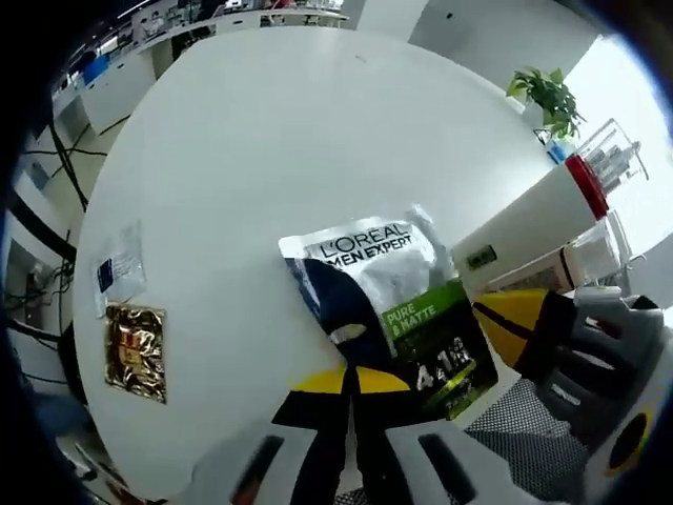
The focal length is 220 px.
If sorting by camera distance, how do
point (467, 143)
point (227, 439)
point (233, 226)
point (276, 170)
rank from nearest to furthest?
point (227, 439) → point (233, 226) → point (276, 170) → point (467, 143)

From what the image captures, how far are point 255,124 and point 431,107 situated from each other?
0.902ft

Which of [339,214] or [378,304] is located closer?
[378,304]

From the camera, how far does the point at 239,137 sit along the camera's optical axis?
16.5 centimetres

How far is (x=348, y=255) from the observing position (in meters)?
0.130

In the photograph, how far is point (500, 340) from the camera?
101 mm

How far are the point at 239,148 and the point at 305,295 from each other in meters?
0.144

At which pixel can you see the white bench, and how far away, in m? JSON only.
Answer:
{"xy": [262, 159], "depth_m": 0.160}

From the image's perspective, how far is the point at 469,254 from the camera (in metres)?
0.149

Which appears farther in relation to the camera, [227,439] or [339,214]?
[339,214]

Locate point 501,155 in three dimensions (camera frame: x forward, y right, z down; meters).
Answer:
(0.283, 0.268, -0.192)

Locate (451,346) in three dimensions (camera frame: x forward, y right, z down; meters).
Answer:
(0.129, 0.069, 0.054)

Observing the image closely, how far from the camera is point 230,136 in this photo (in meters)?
0.163

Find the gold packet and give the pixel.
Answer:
(135, 349)

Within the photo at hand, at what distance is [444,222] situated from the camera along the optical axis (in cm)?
17.8

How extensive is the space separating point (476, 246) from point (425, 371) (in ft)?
0.307

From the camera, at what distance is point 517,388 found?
0.455ft

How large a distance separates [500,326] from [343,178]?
0.506 feet

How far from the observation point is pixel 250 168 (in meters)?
0.154
